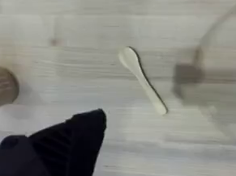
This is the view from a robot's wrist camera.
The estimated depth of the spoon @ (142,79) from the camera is 0.421 m.
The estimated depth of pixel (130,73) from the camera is 0.429 m.
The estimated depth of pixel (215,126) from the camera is 0.401 m.
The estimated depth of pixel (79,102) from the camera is 0.464 m.
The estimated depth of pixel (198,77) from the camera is 0.398 m.
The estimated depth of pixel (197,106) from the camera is 0.405 m.
